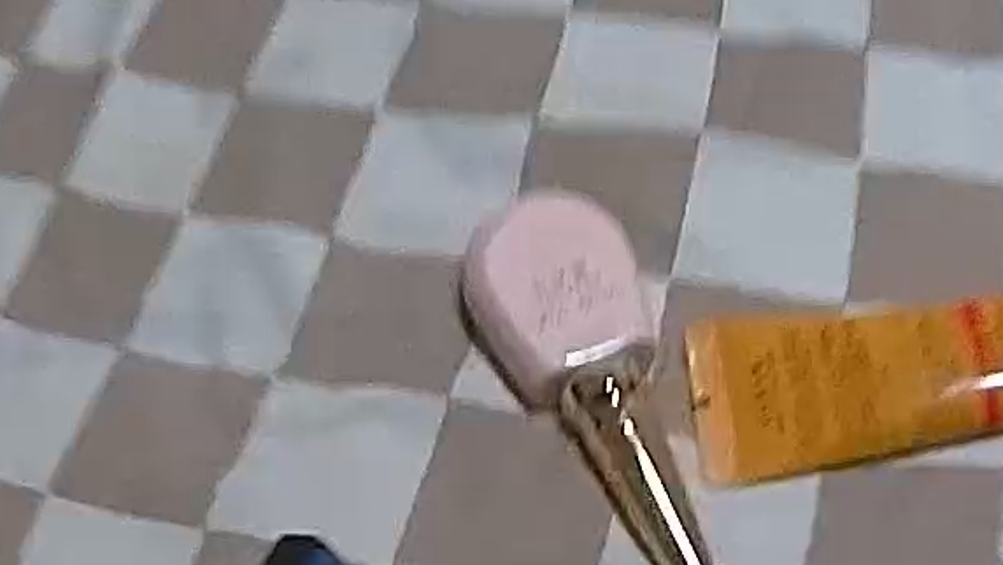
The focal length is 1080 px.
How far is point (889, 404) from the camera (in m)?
0.214
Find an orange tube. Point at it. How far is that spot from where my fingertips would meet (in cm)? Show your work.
Where the fingertips would meet: pixel (661, 550), depth ≈ 13.1 cm
Orange tube: pixel (786, 393), depth ≈ 21.9 cm
Forward = object depth − fingertip depth = 21.9 − 13.1 = 8.8 cm
Right of the fingertips ≈ 2.5 cm
Down from the fingertips ≈ -0.9 cm
Straight-line distance = √(forward² + right² + down²) = √(8.8² + 2.5² + (-0.9)²) = 9.2 cm
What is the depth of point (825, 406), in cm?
21.6
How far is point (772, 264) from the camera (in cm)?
23.9
